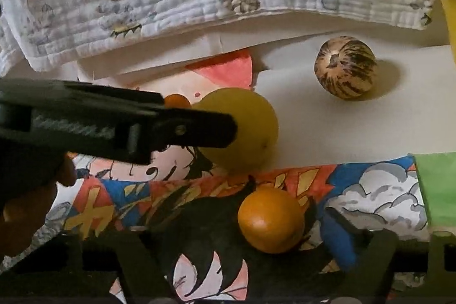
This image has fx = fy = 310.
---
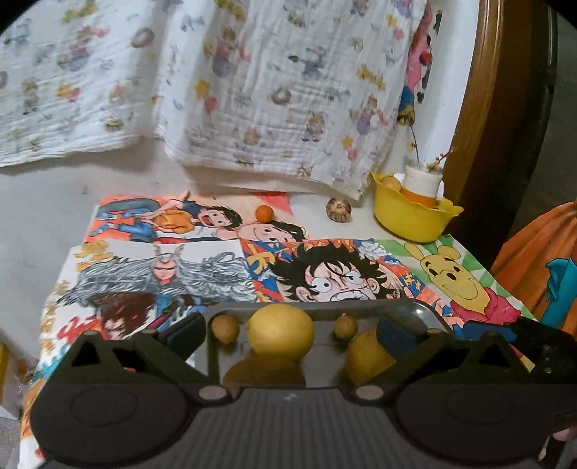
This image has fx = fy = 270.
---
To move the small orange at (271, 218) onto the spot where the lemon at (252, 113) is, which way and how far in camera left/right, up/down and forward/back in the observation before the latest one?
left 1.0 centimeters, up 5.4 centimeters, forward 4.9 centimeters
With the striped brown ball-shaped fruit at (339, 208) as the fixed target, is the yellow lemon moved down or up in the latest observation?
up
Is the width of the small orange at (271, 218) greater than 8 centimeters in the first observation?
nope
